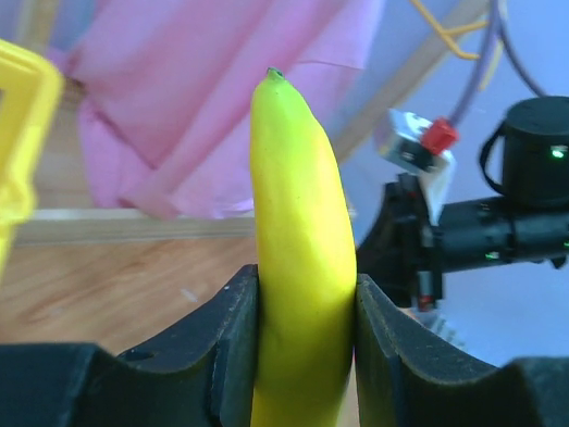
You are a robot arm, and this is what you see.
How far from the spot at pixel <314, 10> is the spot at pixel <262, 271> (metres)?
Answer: Around 0.278 m, point to point.
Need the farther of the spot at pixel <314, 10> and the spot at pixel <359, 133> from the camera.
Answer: The spot at pixel <359, 133> sits farther back.
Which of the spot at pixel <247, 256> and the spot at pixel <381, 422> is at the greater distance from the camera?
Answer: It's the spot at pixel <247, 256>.
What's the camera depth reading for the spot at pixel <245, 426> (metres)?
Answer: The depth is 0.110 m.
